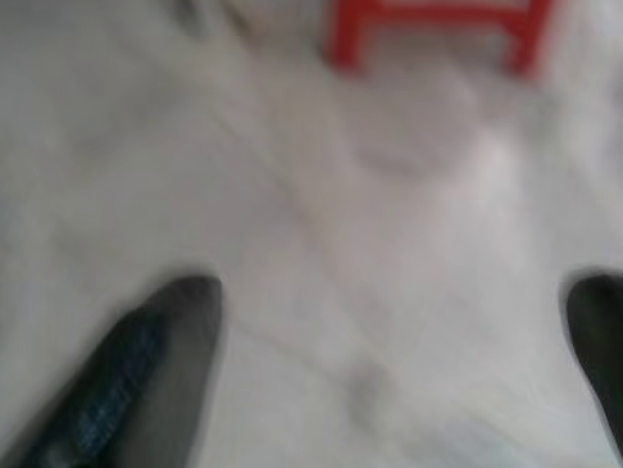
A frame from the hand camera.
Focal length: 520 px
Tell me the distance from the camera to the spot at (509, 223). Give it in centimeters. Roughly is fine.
82 centimetres
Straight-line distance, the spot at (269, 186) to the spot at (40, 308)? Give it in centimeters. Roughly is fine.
41 centimetres
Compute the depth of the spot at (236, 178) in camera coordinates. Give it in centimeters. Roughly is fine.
86 centimetres
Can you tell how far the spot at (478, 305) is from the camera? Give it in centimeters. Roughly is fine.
78 centimetres
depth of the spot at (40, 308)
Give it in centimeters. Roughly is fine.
83 centimetres
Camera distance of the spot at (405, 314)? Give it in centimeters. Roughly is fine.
78 centimetres
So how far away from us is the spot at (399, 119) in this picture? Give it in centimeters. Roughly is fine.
88 centimetres
